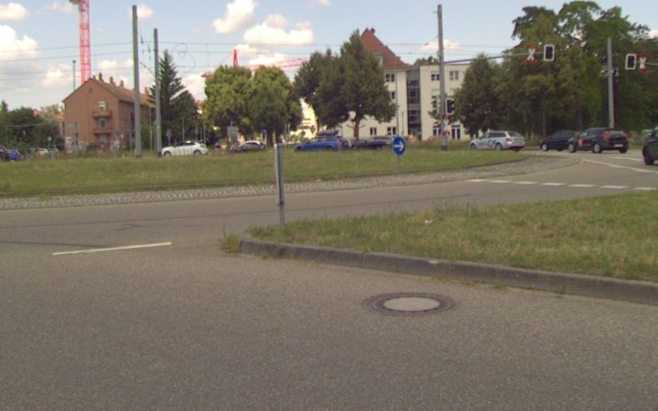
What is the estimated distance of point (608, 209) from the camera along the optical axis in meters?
10.2

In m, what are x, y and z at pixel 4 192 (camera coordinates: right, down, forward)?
(-7.55, -0.28, 16.60)

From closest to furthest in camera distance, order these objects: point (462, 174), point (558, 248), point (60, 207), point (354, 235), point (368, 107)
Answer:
1. point (558, 248)
2. point (354, 235)
3. point (60, 207)
4. point (462, 174)
5. point (368, 107)

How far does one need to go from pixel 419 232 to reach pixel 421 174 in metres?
12.9

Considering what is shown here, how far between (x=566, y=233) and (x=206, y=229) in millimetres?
5154

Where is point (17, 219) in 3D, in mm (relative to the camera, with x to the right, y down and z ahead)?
(-5657, 249, 13016)

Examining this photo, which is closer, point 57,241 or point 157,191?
point 57,241

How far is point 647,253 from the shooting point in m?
6.68

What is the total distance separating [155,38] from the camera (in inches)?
1905

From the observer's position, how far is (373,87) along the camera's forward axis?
240 feet

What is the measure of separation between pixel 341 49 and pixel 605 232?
70.0m

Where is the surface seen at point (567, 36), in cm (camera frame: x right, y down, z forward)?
(2190, -1520, 6730)

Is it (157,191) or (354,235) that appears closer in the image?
(354,235)

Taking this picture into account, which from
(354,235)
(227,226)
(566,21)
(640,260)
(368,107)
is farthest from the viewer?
(368,107)

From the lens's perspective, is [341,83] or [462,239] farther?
[341,83]

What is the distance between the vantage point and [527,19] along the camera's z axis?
231 ft

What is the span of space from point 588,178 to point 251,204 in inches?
382

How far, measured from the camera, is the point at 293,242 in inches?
329

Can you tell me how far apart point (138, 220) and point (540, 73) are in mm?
56832

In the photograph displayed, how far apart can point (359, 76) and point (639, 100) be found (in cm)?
2884

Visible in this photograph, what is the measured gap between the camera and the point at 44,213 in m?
14.0

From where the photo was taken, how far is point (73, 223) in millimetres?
12132

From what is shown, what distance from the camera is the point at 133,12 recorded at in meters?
39.6
